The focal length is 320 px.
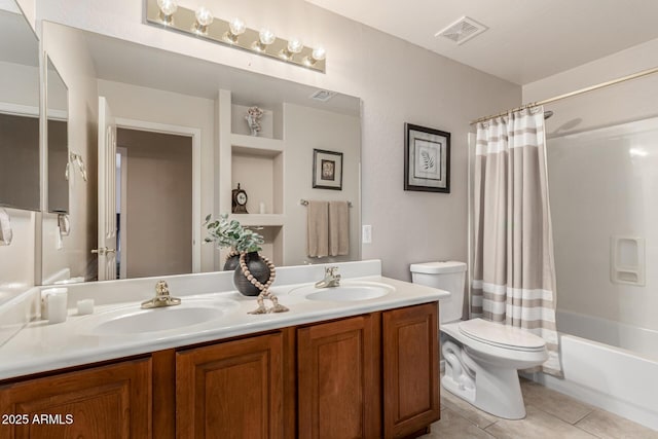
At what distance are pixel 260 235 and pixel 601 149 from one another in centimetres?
275

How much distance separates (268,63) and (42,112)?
103cm

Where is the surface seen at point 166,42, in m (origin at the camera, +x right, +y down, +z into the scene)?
(-0.76, -0.82, 1.50)

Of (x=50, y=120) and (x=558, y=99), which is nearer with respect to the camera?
(x=50, y=120)

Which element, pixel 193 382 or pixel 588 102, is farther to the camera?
pixel 588 102

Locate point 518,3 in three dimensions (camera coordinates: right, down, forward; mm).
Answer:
(1098, -1250, 1865)

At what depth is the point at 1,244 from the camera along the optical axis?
903mm

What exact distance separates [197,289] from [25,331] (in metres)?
0.61

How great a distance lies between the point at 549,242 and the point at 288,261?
168cm

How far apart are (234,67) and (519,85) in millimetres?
2678

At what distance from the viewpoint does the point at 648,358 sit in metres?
1.72

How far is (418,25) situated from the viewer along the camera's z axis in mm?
2080

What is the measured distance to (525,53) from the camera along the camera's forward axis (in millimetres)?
2432

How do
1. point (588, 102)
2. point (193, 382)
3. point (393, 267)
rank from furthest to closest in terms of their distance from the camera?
point (588, 102) → point (393, 267) → point (193, 382)

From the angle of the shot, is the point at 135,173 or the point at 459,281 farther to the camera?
the point at 459,281

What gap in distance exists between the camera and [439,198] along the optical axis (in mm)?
2438

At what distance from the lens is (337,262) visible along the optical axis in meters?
1.95

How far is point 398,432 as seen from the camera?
147cm

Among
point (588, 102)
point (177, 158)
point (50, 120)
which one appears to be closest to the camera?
point (50, 120)

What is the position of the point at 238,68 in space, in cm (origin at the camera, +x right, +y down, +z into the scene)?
(-47, -78, 166)

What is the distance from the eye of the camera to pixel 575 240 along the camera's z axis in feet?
9.03

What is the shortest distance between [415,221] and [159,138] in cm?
167

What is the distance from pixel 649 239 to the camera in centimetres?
231
